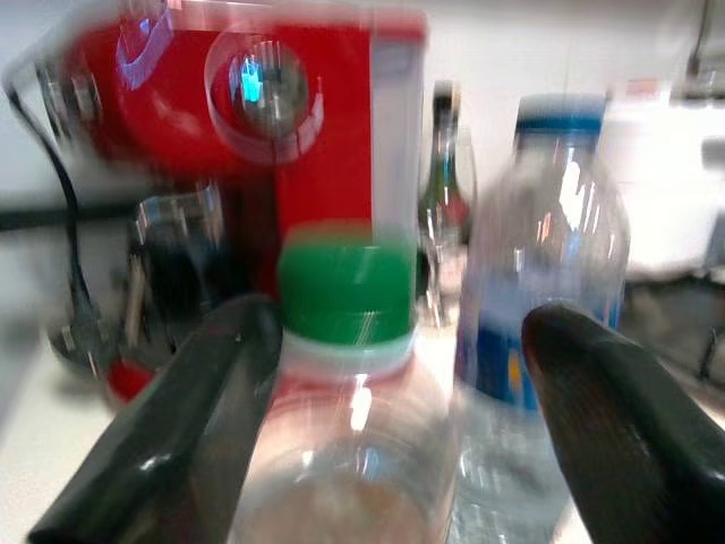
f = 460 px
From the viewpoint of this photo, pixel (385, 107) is 32 centimeters away.
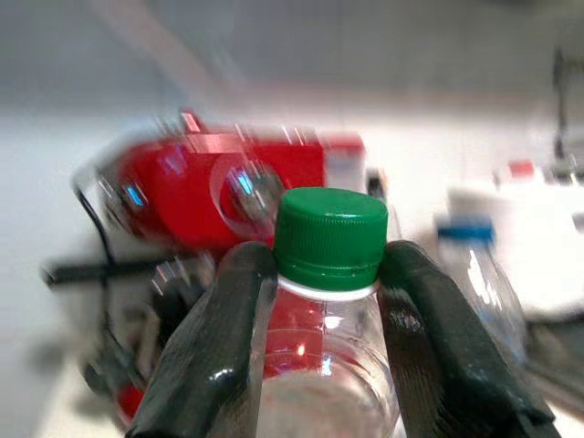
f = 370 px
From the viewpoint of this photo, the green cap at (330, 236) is 8 centimeters away.
